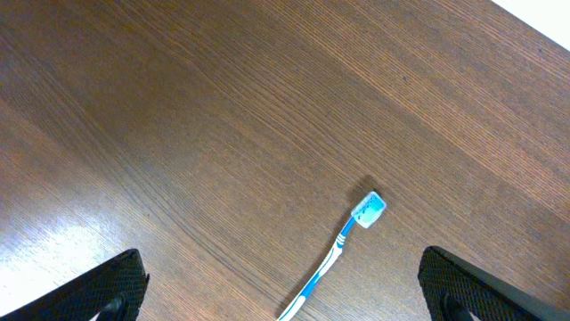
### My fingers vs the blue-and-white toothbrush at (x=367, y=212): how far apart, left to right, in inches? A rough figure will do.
Around 4 inches right.

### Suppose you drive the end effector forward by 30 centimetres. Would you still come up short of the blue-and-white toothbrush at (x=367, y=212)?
no

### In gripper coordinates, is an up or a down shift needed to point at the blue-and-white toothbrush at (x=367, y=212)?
It's down.

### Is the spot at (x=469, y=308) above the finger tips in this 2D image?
No.

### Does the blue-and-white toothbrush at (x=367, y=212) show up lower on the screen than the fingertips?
No.

